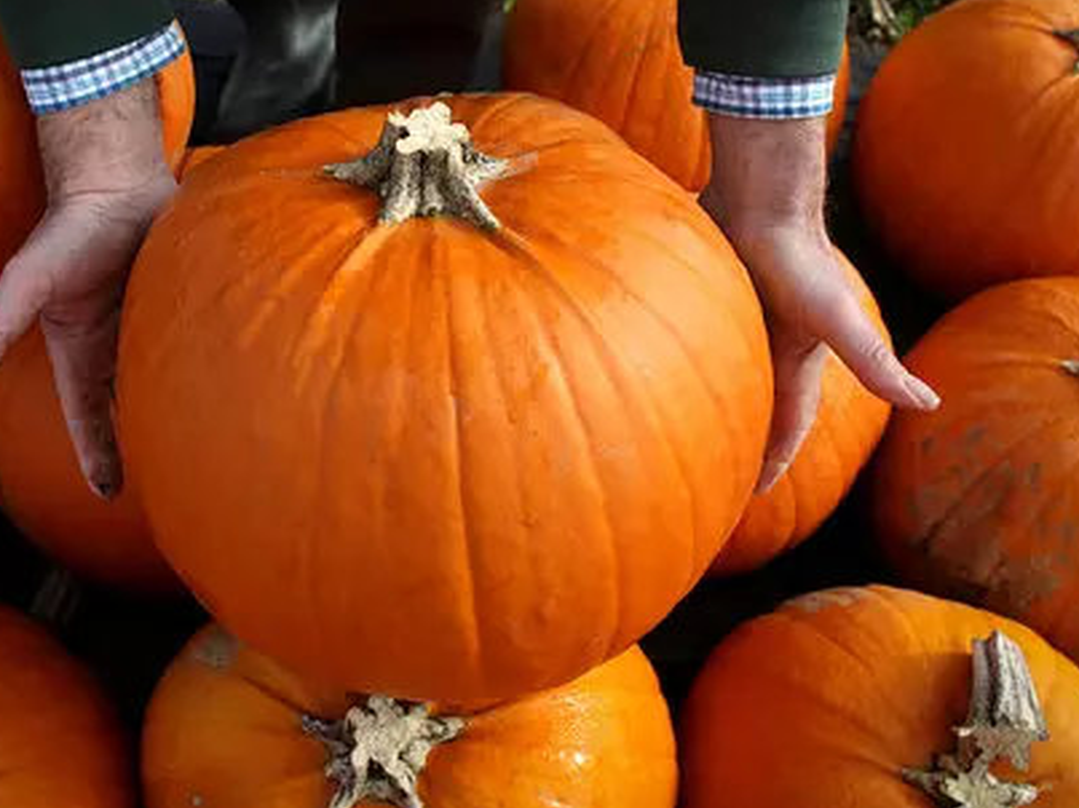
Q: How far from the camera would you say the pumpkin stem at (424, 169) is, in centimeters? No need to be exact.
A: 82 centimeters.
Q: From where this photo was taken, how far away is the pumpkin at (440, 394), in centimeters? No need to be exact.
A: 78 centimeters.
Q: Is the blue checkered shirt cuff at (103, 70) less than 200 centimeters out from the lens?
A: Yes.
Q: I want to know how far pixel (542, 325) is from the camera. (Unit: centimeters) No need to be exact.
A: 80 centimeters.
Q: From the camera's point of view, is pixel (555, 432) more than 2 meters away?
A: No.
